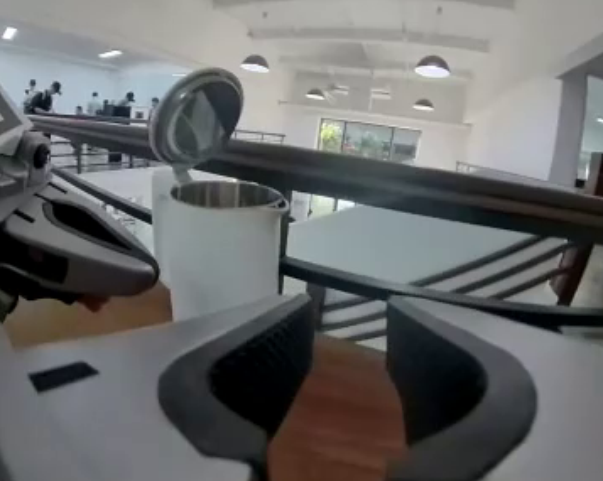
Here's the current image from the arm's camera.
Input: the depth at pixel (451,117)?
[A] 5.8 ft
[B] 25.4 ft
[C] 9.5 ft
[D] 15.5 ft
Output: D
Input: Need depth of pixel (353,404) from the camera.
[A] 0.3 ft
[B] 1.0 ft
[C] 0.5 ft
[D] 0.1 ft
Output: B
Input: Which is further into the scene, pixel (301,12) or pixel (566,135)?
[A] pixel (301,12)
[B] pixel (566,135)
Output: A
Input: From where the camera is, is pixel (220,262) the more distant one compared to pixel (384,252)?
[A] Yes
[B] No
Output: B
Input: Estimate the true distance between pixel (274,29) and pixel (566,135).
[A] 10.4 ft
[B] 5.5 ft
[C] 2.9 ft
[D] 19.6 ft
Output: D
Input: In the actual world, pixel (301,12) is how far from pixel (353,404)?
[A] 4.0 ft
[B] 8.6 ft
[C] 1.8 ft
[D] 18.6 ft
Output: D
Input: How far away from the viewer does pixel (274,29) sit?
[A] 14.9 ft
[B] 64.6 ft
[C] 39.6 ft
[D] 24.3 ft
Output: A
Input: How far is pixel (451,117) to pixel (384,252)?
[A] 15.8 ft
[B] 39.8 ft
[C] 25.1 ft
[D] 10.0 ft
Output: A
